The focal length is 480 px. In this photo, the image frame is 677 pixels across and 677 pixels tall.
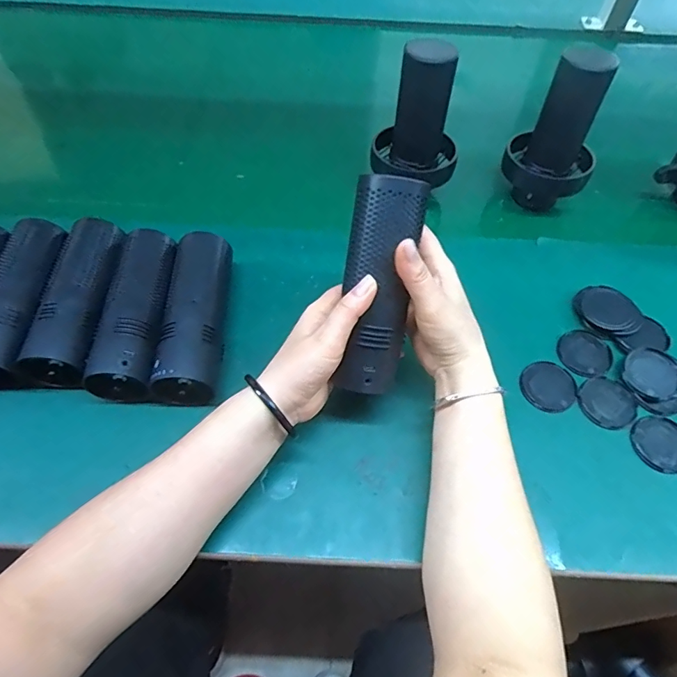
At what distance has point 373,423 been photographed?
0.425 metres

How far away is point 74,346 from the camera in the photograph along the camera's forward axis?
406mm

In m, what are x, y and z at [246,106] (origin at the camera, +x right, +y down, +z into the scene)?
(-0.220, -0.558, 1.141)

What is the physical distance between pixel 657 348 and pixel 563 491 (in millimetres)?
170

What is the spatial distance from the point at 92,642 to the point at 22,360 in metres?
0.224

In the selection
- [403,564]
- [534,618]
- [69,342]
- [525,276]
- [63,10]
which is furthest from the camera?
[63,10]

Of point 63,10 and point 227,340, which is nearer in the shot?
point 227,340

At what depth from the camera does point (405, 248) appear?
12.88 inches

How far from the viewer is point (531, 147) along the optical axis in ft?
1.806

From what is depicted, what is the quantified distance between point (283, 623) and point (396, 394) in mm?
765

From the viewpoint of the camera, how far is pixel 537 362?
0.452 m

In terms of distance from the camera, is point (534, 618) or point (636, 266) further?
point (636, 266)

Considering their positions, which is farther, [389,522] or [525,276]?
[525,276]

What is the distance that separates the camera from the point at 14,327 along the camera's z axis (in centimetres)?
41.2

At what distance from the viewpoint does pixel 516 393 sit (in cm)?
43.6

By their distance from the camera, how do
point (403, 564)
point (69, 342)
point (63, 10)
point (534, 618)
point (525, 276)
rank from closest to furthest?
point (534, 618) → point (403, 564) → point (69, 342) → point (525, 276) → point (63, 10)

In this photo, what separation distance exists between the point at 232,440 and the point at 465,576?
18.3cm

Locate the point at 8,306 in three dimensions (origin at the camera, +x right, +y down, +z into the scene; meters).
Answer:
(-0.290, -0.028, 0.419)

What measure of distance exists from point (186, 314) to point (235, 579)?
2.451 ft

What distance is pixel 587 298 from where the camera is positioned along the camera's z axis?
19.08 inches

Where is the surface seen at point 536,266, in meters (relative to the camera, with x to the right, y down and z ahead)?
(0.212, -0.077, 0.508)

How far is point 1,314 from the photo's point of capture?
1.364ft

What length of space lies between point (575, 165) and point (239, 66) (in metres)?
0.787
